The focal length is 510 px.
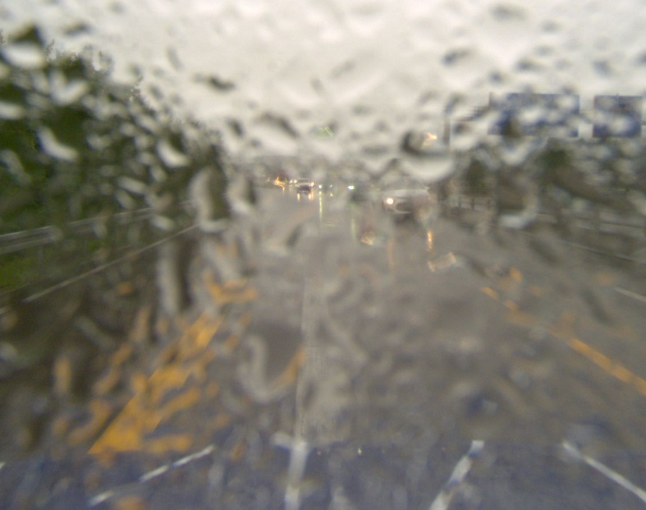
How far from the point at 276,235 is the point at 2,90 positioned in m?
8.73

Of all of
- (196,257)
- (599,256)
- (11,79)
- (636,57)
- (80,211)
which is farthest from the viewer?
(636,57)

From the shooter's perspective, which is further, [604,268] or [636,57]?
[636,57]

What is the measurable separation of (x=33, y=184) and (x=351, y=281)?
1254 cm

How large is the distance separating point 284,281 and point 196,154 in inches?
1551

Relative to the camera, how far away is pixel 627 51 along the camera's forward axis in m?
48.8

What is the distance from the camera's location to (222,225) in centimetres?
3189

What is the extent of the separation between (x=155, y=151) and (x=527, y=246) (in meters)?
21.9

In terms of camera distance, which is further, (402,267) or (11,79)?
(11,79)

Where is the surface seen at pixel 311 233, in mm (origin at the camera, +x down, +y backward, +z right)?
(-681, -15213, -384)

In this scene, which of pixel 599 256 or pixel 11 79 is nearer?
pixel 599 256

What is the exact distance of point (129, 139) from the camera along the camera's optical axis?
2396 centimetres

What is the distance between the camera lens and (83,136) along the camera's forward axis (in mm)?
18762

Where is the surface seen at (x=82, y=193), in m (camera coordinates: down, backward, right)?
(-2.31, -18.55, -8.95)

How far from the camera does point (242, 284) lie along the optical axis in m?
8.29

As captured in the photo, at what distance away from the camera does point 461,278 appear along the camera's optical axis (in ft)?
27.5

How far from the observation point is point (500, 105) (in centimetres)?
4976

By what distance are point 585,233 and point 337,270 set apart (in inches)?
199

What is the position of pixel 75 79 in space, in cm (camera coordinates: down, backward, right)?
(-584, -1613, -829)

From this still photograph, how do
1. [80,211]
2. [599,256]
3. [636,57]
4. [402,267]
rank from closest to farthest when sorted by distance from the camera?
[402,267]
[599,256]
[80,211]
[636,57]

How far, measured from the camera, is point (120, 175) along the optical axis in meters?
22.1

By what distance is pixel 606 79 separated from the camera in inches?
1963

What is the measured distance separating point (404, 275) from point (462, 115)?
45547 mm
